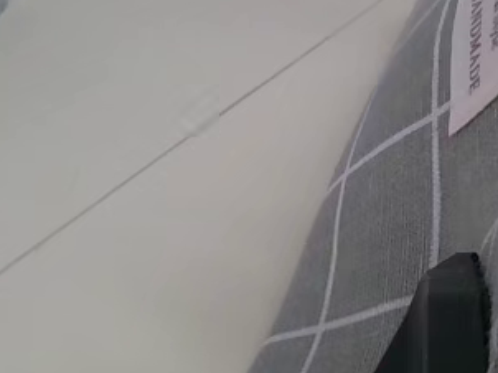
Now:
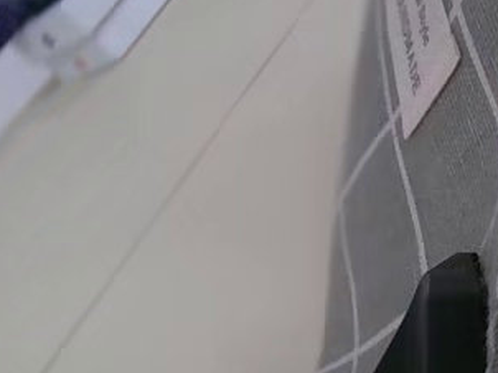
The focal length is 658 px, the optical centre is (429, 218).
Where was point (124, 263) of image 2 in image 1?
[318, 41]
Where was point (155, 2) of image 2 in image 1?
out of view
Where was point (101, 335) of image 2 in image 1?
[287, 97]
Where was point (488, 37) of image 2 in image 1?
moved
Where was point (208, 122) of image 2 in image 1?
out of view
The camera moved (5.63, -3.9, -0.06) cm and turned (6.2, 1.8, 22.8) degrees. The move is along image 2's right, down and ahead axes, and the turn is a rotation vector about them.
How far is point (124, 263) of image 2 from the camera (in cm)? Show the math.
Same point in image 1: (318, 41)
Lens distortion: small
With the camera's turn undone = (318, 41) rotated by (-6.2, -1.8, -22.8) degrees = (254, 172)
Parallax in x = 254 − 124 = 130 px
Pixels from centre = 254 − 429 = -175 px
Depth = (focal length × move right − pixels from centre × move ahead) / parallax = (658 × 5.63 − (-175) × (-0.06)) / 130 = (3704.54 − 10.5) / 130 = 3694.04 / 130 = 28.4 cm
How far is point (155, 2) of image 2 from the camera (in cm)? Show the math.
Same point in image 1: out of view, so can't triangulate
Depth ≈ 51.3 cm
